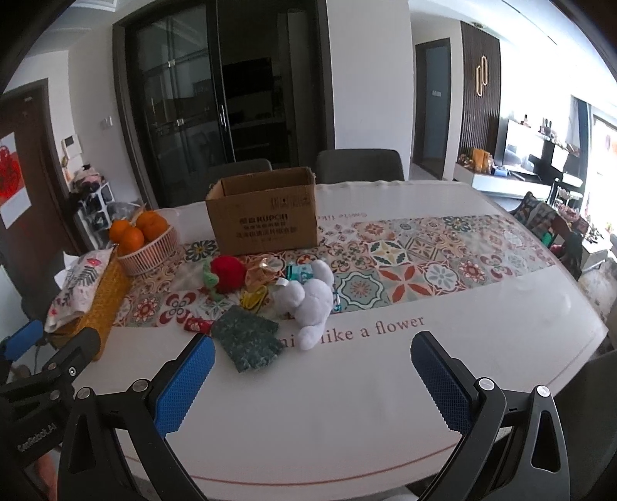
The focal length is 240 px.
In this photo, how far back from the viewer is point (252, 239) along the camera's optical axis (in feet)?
1.69

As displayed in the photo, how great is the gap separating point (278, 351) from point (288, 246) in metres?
0.26

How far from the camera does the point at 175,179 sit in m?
1.60

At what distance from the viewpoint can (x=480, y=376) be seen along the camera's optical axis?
0.901 feet

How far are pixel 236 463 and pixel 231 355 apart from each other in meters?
0.16

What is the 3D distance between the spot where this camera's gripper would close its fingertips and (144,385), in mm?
92

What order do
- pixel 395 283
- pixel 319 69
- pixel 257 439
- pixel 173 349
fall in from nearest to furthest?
1. pixel 257 439
2. pixel 173 349
3. pixel 395 283
4. pixel 319 69

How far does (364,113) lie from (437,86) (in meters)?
2.45

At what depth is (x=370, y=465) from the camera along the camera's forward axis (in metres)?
0.21

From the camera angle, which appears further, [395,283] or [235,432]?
[395,283]

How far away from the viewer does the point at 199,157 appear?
1.53 metres

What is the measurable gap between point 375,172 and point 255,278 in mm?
692

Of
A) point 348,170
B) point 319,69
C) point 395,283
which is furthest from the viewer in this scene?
point 319,69

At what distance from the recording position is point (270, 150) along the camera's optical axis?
3136 millimetres

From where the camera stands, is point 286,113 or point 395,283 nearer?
point 395,283

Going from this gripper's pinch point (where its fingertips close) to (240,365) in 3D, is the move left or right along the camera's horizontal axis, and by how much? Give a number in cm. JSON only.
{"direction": "left", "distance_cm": 10.0}

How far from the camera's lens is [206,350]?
0.10 metres

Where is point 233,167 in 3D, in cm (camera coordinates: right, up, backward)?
(-30.0, 37.4, -81.5)

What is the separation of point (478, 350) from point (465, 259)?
25.0 cm

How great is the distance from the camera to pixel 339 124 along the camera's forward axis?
4.600ft

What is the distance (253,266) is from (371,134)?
57.77 inches

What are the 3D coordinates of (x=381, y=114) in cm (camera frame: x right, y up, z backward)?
(48.5, 105.2, -136.8)

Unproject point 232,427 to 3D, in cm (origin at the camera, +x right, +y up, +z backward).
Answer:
(-10.7, -22.1, -25.4)

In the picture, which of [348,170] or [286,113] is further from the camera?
[286,113]

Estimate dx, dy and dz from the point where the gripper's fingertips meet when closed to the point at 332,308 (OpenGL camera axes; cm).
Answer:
(3.5, -4.0, -28.2)

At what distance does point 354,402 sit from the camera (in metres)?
0.28

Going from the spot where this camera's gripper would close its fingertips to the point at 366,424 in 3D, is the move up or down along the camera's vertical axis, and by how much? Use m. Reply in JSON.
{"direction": "down", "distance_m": 0.171}
